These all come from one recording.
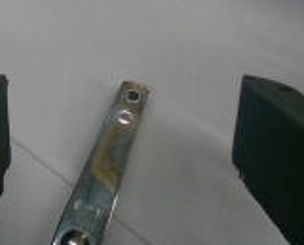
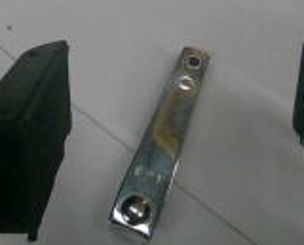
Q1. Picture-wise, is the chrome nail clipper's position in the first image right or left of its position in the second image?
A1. left

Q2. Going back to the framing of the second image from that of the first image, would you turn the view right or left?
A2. left

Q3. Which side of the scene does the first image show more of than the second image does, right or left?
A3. right

